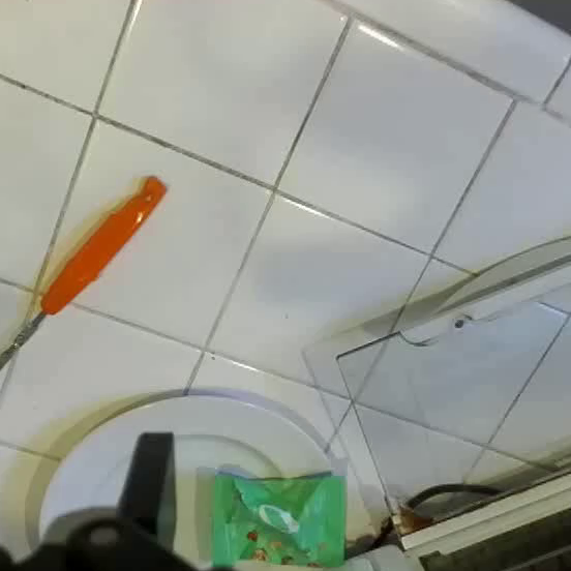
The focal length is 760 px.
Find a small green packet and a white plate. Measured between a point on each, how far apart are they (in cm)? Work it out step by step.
Small green packet: at (279, 516), depth ≈ 53.2 cm
White plate: at (238, 439), depth ≈ 51.1 cm
Difference across the image ≈ 6.4 cm
Depth difference = 53.2 - 51.1 = 2.1 cm
Distance = √(difference across the image² + depth difference²) = √(6.4² + 2.1²) = 6.7 cm
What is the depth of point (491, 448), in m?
0.554
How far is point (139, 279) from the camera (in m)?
0.470
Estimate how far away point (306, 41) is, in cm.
42.0
